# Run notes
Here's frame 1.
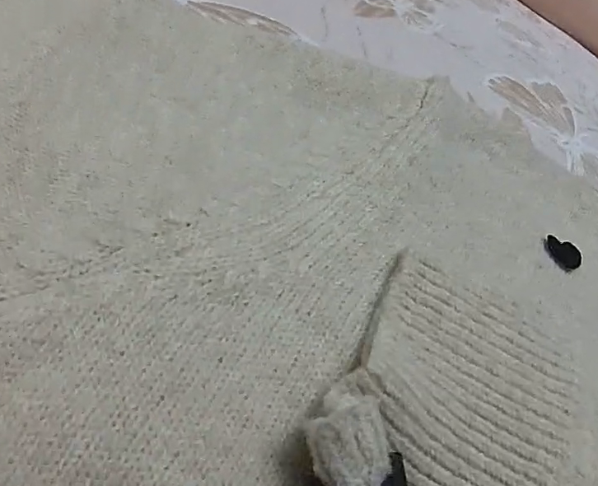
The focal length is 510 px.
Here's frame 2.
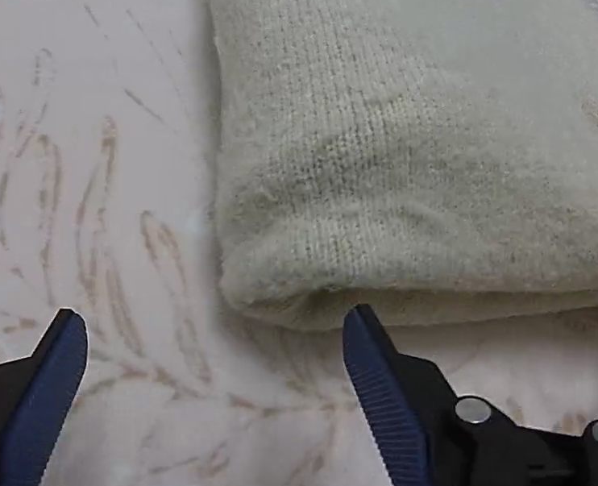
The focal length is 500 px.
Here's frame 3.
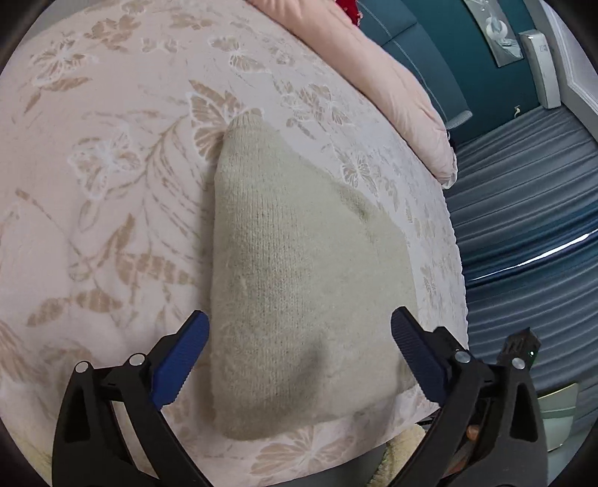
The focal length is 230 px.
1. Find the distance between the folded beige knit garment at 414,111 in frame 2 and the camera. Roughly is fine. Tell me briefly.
Estimated at 16 centimeters.
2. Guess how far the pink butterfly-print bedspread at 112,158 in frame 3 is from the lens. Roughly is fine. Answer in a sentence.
Its depth is about 13 centimeters.
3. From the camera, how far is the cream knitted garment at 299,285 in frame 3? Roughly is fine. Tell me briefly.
16 centimeters or so.
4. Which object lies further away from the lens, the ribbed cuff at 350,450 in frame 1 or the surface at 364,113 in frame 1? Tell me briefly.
The surface at 364,113 in frame 1.
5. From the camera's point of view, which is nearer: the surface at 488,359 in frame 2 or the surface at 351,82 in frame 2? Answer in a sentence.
The surface at 351,82 in frame 2 is closest.
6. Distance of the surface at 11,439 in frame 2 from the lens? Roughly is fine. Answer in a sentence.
The surface at 11,439 in frame 2 sits about 7 centimeters away.
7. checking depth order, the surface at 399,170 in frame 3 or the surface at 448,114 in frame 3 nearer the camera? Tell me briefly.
The surface at 399,170 in frame 3, I think.
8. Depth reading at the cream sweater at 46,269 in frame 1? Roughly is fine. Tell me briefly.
Around 12 centimeters.
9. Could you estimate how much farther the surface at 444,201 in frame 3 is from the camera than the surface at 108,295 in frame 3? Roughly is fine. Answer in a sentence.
I'd say 117 centimeters.
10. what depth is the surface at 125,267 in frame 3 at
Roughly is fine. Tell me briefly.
13 centimeters or so.
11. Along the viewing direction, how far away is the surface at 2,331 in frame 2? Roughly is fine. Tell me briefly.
Somewhere near 16 centimeters.
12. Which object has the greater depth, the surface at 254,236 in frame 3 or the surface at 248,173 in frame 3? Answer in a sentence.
The surface at 248,173 in frame 3 lies farther out.
